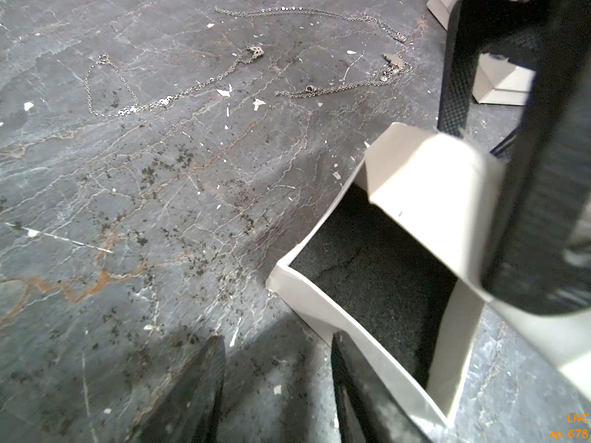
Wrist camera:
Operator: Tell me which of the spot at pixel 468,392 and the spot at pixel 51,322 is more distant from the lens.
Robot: The spot at pixel 468,392 is further away.
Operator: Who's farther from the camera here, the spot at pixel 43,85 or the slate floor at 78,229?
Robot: The spot at pixel 43,85 is more distant.
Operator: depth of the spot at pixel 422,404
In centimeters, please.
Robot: That's 9.8 centimeters.
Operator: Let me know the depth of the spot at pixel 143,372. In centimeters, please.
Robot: I'd say 9.3 centimeters.
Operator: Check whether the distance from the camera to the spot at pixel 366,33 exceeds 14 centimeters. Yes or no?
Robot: Yes.
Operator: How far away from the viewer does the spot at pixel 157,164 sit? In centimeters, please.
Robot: Around 13.1 centimeters.
